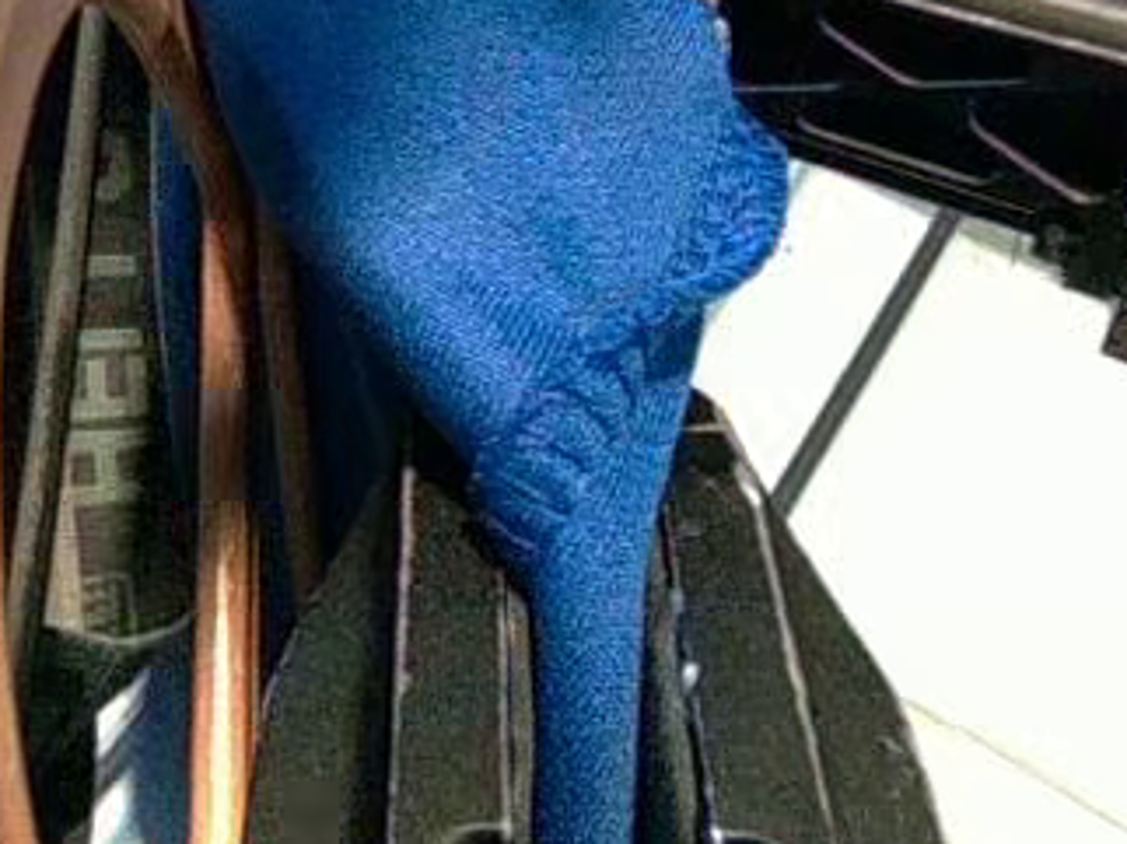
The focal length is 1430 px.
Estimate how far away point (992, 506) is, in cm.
86.6
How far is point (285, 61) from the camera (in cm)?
9.3
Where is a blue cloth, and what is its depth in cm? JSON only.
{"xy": [470, 64], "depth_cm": 8.8}
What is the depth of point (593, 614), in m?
0.07
